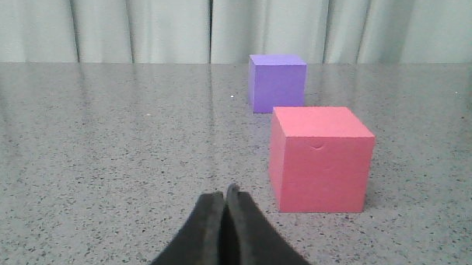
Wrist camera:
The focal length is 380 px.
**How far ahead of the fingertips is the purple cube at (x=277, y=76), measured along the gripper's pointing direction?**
Roughly 34.2 centimetres.

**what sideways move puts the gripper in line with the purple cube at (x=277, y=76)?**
Looks like 6.8 centimetres to the right.

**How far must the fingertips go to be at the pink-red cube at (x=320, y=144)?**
It measures 15.6 centimetres.

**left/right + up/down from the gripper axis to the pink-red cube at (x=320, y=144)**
It's 6.7 centimetres to the right and 2.6 centimetres down in the gripper's frame.

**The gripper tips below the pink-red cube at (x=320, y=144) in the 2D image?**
Yes.

